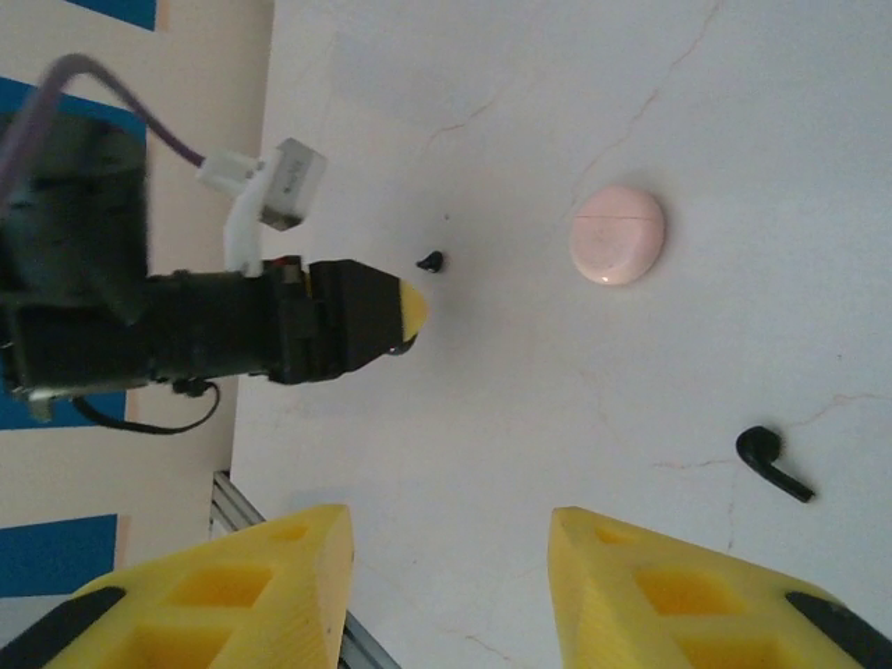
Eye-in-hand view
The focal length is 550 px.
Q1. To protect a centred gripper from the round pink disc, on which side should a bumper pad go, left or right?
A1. right

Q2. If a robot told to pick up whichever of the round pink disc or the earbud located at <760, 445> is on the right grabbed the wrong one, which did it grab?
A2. the round pink disc

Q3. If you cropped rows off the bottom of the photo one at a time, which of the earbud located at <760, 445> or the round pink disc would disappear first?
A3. the earbud

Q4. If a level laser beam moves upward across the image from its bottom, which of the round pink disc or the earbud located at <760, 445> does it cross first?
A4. the earbud

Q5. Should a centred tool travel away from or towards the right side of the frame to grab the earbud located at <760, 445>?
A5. towards

